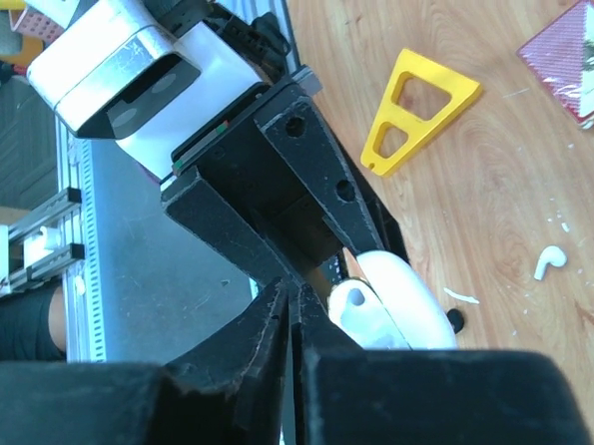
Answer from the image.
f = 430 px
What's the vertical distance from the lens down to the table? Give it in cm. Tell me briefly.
The camera is at 41.9 centimeters.
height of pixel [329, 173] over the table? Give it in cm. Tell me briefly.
It's 27.7 centimeters up.
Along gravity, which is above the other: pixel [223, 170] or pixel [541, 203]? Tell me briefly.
Pixel [223, 170] is higher.
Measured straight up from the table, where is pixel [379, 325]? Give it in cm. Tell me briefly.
Its height is 26.7 centimeters.
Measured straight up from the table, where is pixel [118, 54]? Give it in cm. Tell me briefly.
Its height is 35.4 centimeters.
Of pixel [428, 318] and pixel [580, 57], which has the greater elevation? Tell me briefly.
It's pixel [428, 318].
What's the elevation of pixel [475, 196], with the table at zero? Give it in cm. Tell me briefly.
Its height is 0.0 centimeters.
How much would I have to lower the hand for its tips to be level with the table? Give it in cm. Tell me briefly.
The tips are 29.7 centimeters up.
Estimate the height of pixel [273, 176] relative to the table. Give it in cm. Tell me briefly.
Its height is 27.7 centimeters.
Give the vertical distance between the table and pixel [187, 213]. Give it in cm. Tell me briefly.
It's 30.8 centimeters up.
